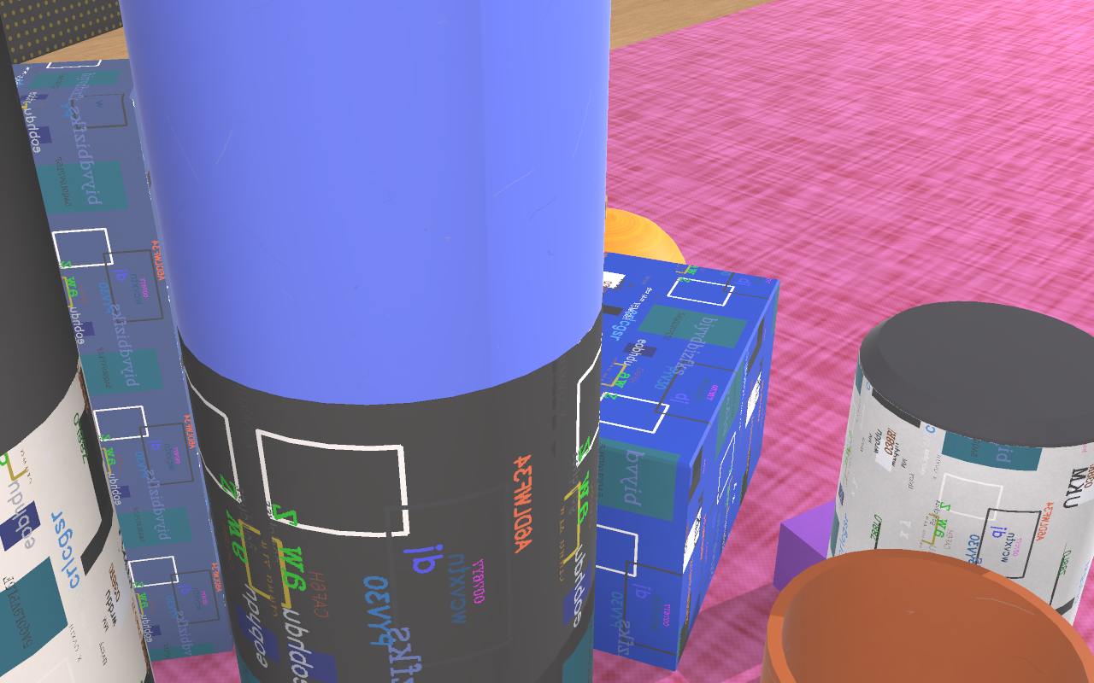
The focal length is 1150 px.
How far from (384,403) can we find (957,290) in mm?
450

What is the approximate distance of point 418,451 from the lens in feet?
0.685

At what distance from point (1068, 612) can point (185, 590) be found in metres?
0.249

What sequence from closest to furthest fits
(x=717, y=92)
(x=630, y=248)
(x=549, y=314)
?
(x=549, y=314), (x=630, y=248), (x=717, y=92)

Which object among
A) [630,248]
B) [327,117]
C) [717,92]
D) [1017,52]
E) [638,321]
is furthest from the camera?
[1017,52]

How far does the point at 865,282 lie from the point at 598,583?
303 millimetres

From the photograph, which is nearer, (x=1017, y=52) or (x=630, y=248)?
(x=630, y=248)

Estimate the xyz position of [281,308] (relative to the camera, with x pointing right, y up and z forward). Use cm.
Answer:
(-4.5, 0.6, 19.6)

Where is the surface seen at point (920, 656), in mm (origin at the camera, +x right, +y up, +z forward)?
(90, -76, 275)

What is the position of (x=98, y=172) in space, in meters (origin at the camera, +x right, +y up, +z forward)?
(-0.110, 0.041, 0.281)

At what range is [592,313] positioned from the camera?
0.227 m

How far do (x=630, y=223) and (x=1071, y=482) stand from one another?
0.249 meters

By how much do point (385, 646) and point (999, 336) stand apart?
172 mm

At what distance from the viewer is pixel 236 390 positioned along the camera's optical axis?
211 mm

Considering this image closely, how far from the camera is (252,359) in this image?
204 millimetres

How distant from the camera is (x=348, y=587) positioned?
0.224 metres

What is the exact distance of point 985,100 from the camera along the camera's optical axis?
857 mm

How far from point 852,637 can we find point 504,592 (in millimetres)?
93

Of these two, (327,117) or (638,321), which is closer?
(327,117)

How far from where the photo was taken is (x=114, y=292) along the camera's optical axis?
0.297 meters

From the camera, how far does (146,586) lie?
13.55 inches

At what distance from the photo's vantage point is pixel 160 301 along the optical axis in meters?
0.301
